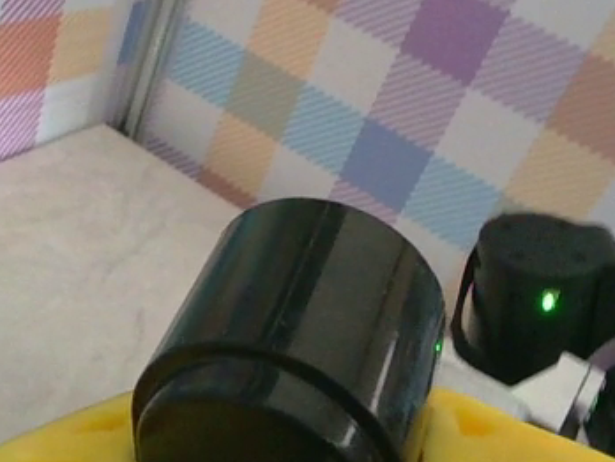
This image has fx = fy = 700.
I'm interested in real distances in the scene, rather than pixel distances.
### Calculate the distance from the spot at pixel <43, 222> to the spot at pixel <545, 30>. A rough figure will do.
about 550mm

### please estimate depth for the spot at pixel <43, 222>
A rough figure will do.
about 697mm

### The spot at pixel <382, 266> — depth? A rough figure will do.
about 81mm

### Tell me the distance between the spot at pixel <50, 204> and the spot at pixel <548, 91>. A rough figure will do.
about 539mm

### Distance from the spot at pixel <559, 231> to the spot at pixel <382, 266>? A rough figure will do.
about 286mm

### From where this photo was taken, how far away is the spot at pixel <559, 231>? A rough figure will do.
about 343mm

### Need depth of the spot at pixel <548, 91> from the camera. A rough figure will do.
about 729mm

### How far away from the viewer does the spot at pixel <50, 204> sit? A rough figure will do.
about 723mm

